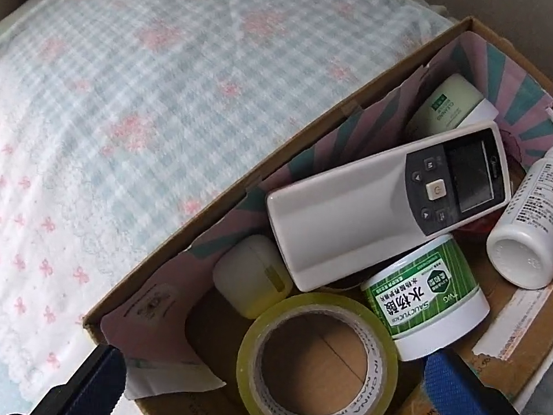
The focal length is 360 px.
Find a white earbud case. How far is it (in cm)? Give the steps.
Location: (248, 276)
Endpoints: (232, 248), (272, 305)
Apparent span = sqrt((272 - 232)**2 + (305 - 248)**2) = 70 px
Real span ~ 4.1 cm
Distance = focal length * real span / apparent span = 360 * 4.1 / 70 = 21.1 cm
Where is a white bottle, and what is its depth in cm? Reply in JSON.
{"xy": [538, 218], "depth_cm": 16.2}
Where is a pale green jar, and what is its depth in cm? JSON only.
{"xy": [445, 99], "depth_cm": 20.6}
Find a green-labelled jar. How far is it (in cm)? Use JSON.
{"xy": [428, 299], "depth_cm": 18.3}
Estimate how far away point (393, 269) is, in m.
0.193
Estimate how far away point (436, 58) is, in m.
0.194
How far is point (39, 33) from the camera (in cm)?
33.3
